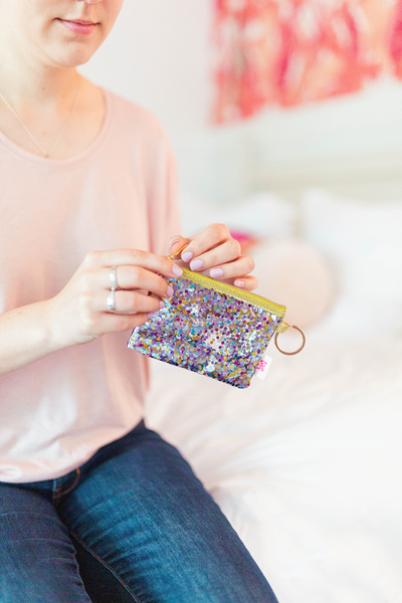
1. please estimate depth for the glitter pouch at (212, 330)
Reply in plain English.
Roughly 0.651m from the viewpoint.
2. how long is the gold zipper at (231, 290) actually, not in the image
Reply in plain English.
My estimate is 0.111m.
3. I'm curious how long the glitter pouch at (212, 330) is. Reply in plain English.
I make the glitter pouch at (212, 330) about 0.139m.
4. Give the depth of the gold zipper at (231, 290) relative to the camera. Reply in plain English.
Around 0.644m.
